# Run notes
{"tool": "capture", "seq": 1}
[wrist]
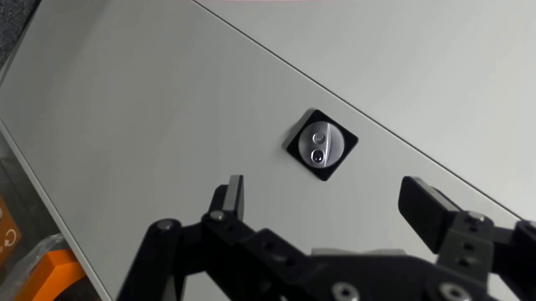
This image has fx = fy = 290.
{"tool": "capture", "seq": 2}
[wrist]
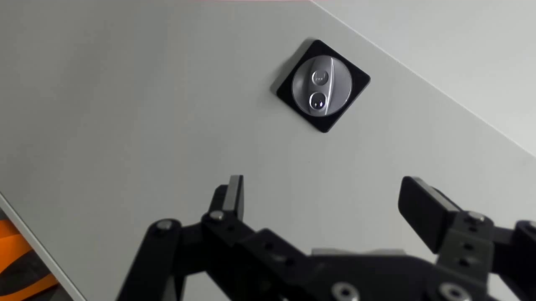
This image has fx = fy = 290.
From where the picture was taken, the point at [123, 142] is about 49 centimetres away.
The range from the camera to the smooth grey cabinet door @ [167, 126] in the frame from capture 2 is 46 centimetres.
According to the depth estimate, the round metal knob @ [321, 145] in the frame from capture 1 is 47 centimetres from the camera.
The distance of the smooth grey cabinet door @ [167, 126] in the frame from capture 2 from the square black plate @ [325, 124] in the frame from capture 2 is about 25 centimetres.
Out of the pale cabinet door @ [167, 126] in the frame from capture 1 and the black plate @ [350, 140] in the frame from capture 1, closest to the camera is the black plate.
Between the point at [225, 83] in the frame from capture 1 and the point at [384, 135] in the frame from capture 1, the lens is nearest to the point at [384, 135] in the frame from capture 1.
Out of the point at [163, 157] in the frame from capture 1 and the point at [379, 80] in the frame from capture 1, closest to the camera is the point at [379, 80] in the frame from capture 1.
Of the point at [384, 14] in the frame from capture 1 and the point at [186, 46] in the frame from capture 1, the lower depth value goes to the point at [384, 14] in the frame from capture 1.
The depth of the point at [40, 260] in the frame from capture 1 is 67 centimetres.
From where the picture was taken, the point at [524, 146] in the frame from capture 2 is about 32 centimetres away.
